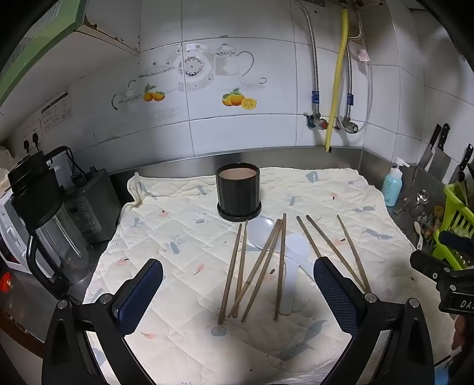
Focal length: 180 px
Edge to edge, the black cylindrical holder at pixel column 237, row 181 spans 3.8 inches.
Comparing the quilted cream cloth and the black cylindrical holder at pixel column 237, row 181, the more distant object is the quilted cream cloth.
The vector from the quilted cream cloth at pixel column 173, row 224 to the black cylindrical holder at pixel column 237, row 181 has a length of 7.8 inches.
